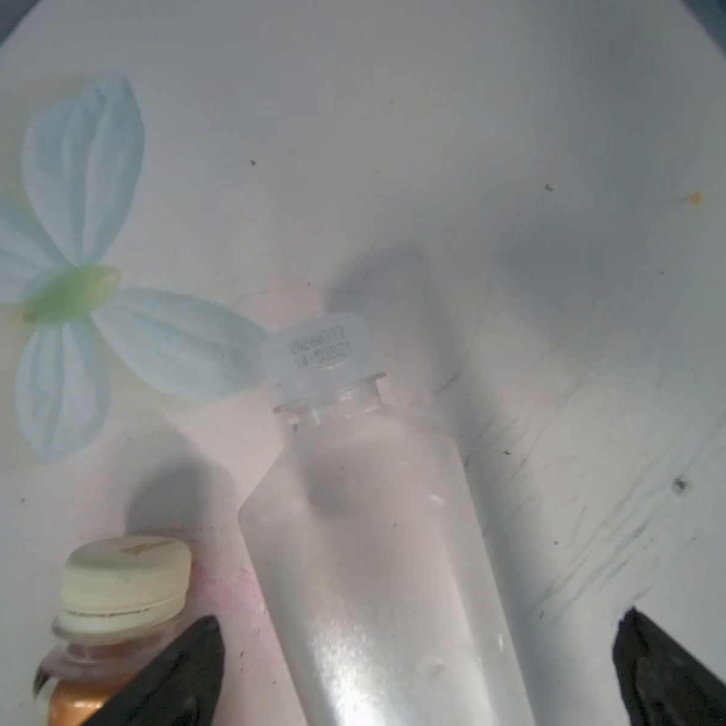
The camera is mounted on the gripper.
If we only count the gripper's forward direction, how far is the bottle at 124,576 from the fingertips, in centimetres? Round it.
2cm

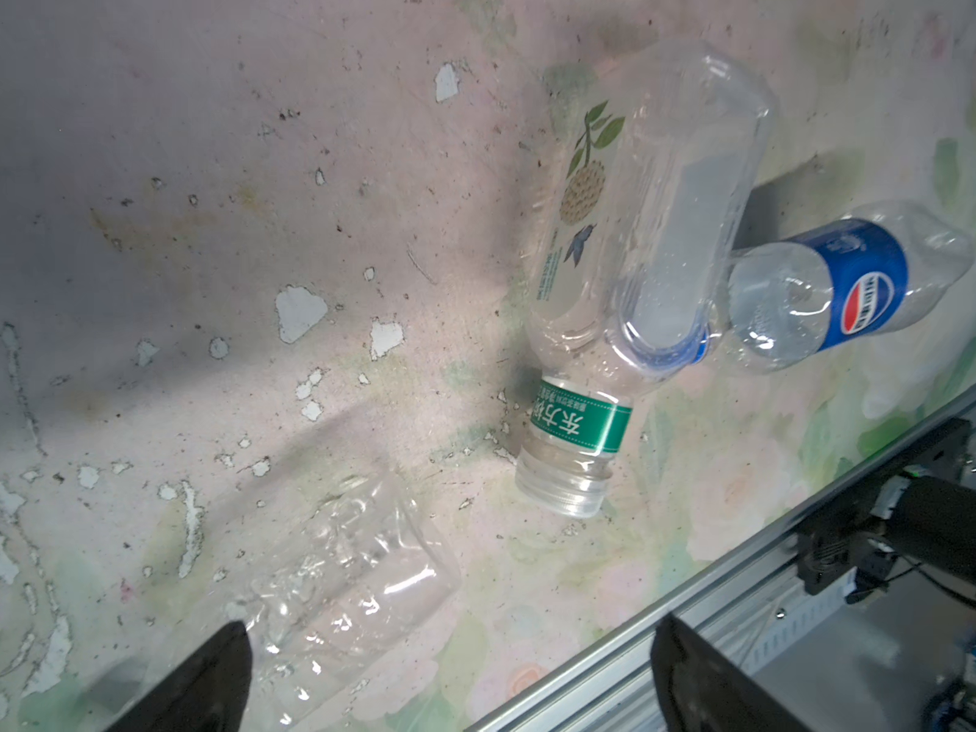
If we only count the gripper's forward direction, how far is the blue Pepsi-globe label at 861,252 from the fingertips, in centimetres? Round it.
13cm

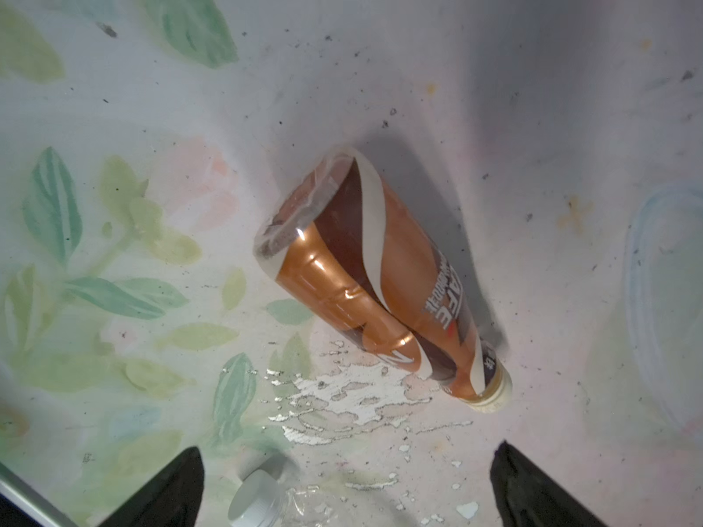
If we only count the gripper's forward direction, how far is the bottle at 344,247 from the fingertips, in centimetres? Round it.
3cm

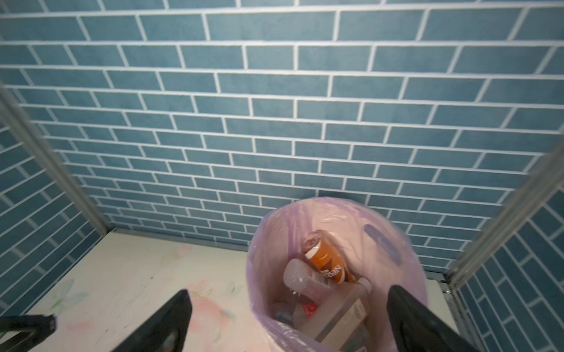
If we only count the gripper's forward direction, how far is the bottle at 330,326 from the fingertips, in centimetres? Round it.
14cm

